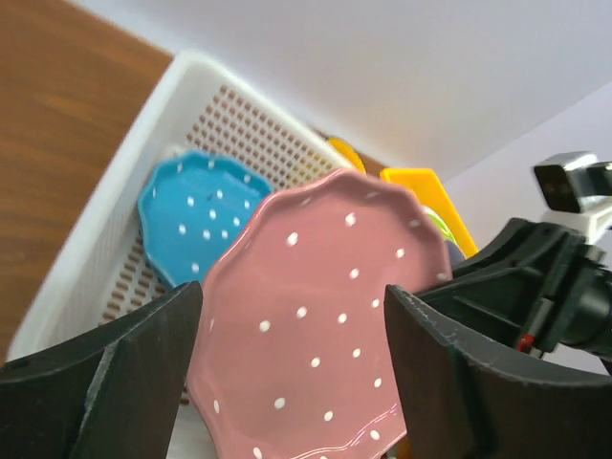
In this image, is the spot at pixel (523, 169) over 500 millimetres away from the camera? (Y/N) Y.
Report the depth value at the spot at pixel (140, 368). About 9.5 centimetres from the camera.
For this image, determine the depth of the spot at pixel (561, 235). Its depth is about 25.2 centimetres.
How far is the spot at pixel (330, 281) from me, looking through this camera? Looks like 23.3 centimetres.
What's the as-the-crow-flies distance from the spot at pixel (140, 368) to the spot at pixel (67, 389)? Just about 2.9 centimetres.
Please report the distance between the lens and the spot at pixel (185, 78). About 36.4 centimetres.
